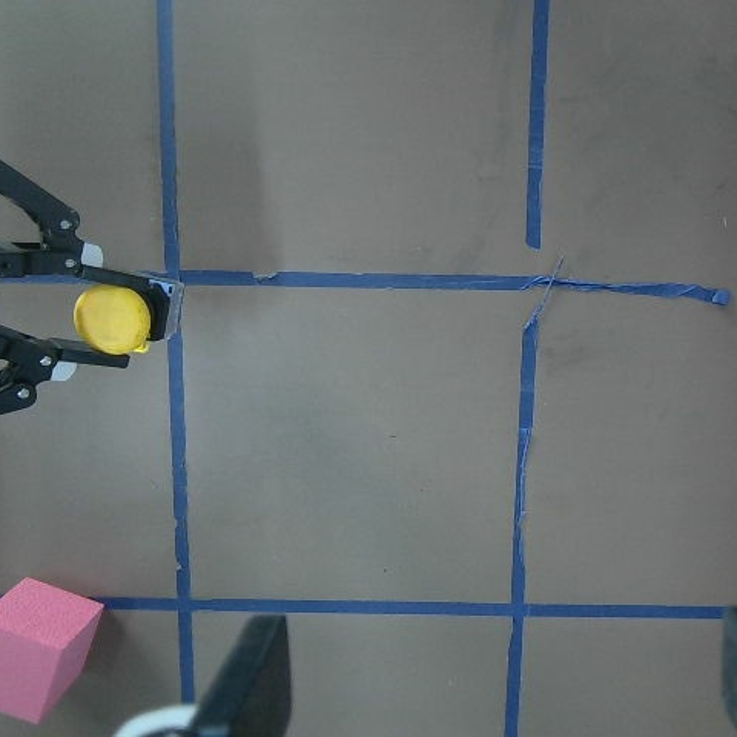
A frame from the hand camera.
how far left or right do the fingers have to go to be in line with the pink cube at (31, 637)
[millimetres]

The lateral shift required before the jaws line up with the pink cube at (31, 637) is 285 millimetres left.

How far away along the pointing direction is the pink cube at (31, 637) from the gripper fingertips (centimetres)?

Along the gripper's pointing direction, the pink cube at (31, 637) lies ahead of the fingertips by 28.3 centimetres.

